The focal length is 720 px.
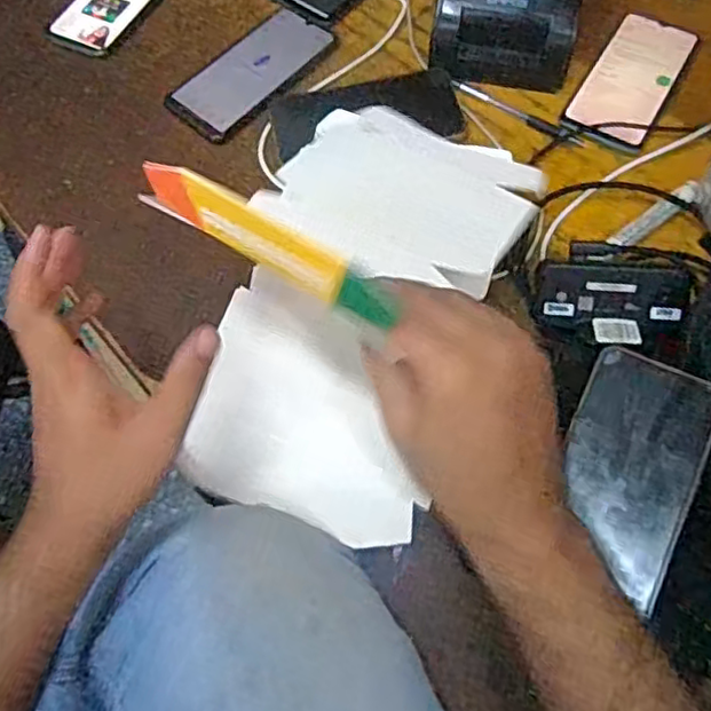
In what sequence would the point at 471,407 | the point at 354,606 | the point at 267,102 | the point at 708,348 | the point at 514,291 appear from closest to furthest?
the point at 471,407 < the point at 354,606 < the point at 708,348 < the point at 514,291 < the point at 267,102

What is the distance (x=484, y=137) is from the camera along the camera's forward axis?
0.618 m

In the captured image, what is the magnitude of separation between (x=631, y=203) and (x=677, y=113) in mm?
113

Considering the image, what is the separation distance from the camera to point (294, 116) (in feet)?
2.072

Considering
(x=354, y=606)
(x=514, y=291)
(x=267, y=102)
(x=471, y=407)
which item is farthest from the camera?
(x=267, y=102)

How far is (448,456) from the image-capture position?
377 mm

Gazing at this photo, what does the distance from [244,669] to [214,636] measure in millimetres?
21

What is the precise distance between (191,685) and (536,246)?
0.386 meters

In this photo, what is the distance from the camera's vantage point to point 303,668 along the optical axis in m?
0.385

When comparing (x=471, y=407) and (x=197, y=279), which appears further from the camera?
(x=197, y=279)

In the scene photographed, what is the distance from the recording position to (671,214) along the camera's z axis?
0.580m

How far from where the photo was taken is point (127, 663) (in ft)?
1.383

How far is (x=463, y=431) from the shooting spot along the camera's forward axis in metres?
0.371

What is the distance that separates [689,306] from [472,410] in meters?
0.236

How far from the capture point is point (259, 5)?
0.678m

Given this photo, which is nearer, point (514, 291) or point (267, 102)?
point (514, 291)

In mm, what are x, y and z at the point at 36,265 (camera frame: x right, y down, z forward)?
(-172, -51, 379)

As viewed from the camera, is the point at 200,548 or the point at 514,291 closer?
the point at 200,548

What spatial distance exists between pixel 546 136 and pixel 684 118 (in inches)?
4.73

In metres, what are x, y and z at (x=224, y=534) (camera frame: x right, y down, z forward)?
(-0.074, 0.094, 0.428)

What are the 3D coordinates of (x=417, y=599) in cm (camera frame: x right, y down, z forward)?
(3.7, 14.4, 49.1)

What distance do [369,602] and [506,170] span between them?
0.325 m

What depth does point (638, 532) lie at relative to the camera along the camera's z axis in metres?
0.466
